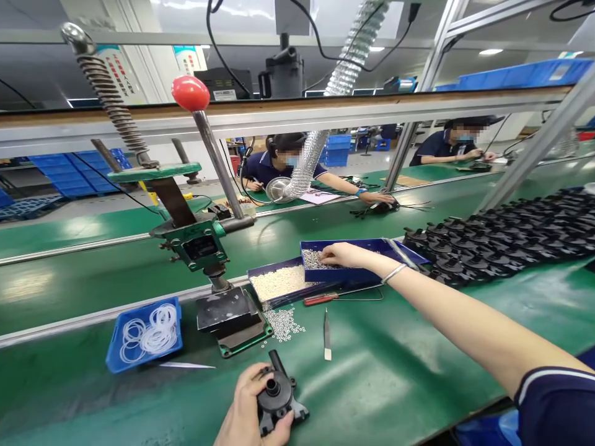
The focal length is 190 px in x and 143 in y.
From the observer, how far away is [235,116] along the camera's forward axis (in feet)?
0.956

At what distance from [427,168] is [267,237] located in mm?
1617

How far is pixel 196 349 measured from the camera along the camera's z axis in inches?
14.29

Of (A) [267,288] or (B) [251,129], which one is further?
(A) [267,288]

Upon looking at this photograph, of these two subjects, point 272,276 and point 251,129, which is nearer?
point 251,129

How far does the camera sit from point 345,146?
438.4cm

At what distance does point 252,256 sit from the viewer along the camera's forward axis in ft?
3.364

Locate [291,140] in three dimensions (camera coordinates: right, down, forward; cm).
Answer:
(-3.3, -53.9, 98.3)

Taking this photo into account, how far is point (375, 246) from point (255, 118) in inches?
18.78

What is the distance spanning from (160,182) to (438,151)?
2.260m

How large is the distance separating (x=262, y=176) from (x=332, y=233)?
0.680m

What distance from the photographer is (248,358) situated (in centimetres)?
35.7

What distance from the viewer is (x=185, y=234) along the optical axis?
21.2cm

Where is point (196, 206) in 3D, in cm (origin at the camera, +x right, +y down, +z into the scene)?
(-55.1, -12.1, 100.5)

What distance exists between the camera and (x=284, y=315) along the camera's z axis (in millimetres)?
437

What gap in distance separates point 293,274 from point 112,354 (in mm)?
412

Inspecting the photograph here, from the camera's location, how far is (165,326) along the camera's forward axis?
38.3 cm

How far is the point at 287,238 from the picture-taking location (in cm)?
93.9

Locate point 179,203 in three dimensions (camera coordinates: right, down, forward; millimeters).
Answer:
(-125, -27, 193)

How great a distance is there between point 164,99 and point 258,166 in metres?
2.671
